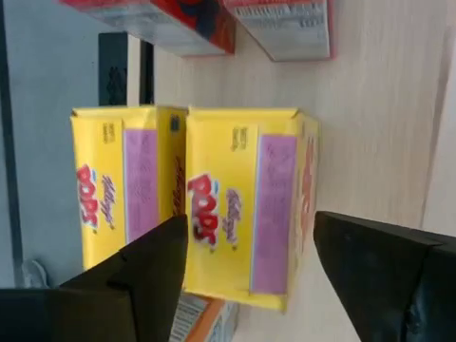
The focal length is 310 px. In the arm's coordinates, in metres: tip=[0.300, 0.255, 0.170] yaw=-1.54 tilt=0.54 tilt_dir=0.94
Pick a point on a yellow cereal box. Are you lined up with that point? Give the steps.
Yellow cereal box: pixel (246, 205)
Spot straight below the gripper: (249, 227)
Gap right in the image ≈ 0.002 m
Gap up in the image ≈ 0.009 m
Image right, in the arm's axes = (cos(yaw), sin(yaw)) = (cos(-1.54), sin(-1.54)) = (0.031, -1.000)
Image up, in the arm's axes = (-sin(yaw), cos(yaw)) = (1.000, 0.031)
Move = gap right × image right + gap up × image up = 0.002 × (0.031, -1.000) + 0.009 × (1.000, 0.031) = (0.009, -0.002) m
Target = tip + move = (0.300, 0.255) + (0.009, -0.002) = (0.309, 0.253) m
Length of the move = √(0.009² + (-0.002)²) = 0.009 m
Lined up (within 0.02 m)? 0.009 < 0.02, so yes
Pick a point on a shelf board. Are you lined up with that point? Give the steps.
Shelf board: pixel (370, 113)
Spot straight below the gripper: (249, 227)
Gap right in the image ≈ 0.040 m
Gap up in the image ≈ 0.056 m
Image right, in the arm's axes = (cos(yaw), sin(yaw)) = (cos(-1.54), sin(-1.54)) = (0.031, -1.000)
Image up, in the arm's axes = (-sin(yaw), cos(yaw)) = (1.000, 0.031)
Move = gap right × image right + gap up × image up = 0.040 × (0.031, -1.000) + 0.056 × (1.000, 0.031) = (0.057, -0.038) m
Target = tip + move = (0.300, 0.255) + (0.057, -0.038) = (0.357, 0.217) m
Length of the move = √(0.057² + (-0.038)²) = 0.069 m
Lined up (within 0.02 m)? 0.069 ≥ 0.02, so no
